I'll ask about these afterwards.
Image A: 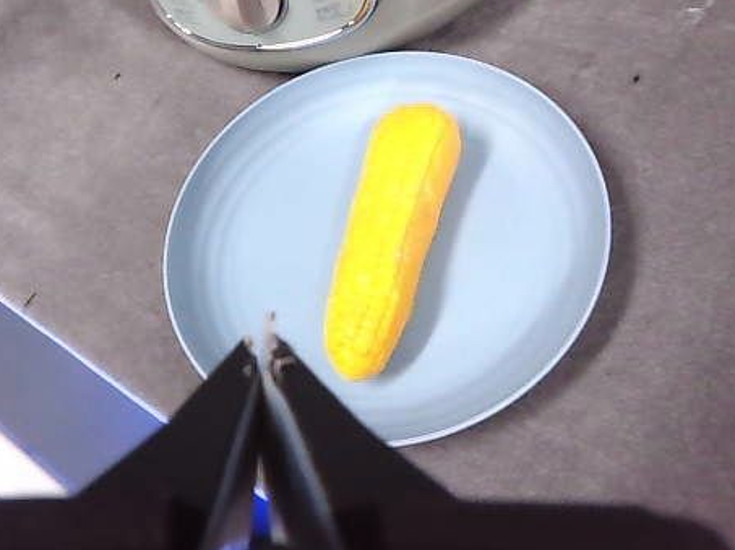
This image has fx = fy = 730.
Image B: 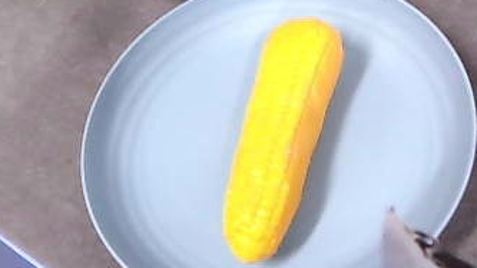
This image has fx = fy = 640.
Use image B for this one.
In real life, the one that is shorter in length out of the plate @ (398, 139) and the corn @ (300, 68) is the corn.
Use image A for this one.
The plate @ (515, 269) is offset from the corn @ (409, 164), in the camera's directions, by 0.045 m right, 0.046 m down and 0.003 m back.
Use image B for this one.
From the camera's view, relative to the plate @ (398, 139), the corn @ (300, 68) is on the left.
